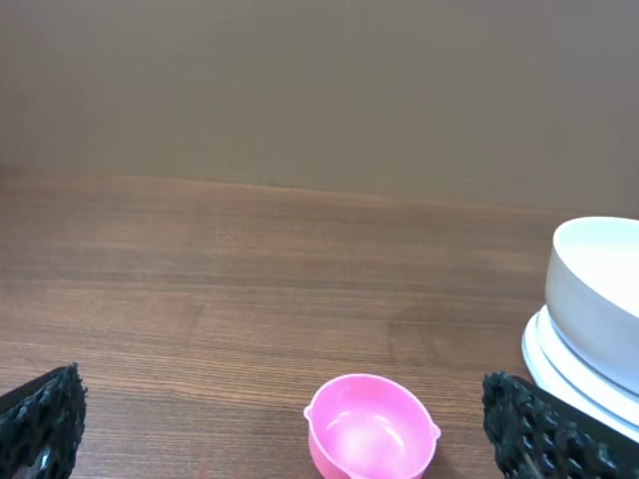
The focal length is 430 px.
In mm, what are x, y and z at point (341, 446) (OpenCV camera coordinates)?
(13, 128, 268)

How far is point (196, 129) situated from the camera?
1.871 feet

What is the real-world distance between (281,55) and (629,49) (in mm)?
422

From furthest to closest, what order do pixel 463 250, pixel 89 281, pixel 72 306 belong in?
pixel 463 250
pixel 89 281
pixel 72 306

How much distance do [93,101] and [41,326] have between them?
0.341m

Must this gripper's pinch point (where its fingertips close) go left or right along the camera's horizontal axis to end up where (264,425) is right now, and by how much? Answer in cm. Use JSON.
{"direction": "left", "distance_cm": 2.9}

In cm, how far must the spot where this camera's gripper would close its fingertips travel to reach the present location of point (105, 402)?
23.7

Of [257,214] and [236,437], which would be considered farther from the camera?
[257,214]

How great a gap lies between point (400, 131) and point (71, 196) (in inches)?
16.90

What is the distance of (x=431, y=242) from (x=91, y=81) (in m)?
0.470

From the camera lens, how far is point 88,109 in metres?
0.550

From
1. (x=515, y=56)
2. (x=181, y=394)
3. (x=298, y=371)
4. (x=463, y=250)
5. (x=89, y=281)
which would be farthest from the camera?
(x=515, y=56)

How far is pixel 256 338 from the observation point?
1.129 ft

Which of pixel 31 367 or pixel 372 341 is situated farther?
pixel 372 341

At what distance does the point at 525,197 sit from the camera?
0.637 metres

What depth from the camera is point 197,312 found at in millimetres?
363

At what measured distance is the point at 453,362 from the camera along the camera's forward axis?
0.347 meters

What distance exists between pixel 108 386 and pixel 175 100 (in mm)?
387

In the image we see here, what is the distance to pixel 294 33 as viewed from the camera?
51.6 centimetres

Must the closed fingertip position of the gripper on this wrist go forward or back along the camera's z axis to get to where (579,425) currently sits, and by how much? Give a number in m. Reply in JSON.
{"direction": "back", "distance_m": 0.022}

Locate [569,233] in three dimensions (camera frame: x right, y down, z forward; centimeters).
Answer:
(19.4, -0.5, 34.6)

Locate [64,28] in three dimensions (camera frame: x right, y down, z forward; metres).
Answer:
(-0.308, -0.255, 0.501)

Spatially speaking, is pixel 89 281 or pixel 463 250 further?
pixel 463 250

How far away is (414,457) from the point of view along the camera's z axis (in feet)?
0.846

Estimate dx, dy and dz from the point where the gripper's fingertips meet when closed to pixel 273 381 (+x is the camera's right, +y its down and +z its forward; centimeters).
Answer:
(-2.7, 6.8, 21.4)

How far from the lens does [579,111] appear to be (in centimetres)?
57.7

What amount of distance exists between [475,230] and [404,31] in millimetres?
258
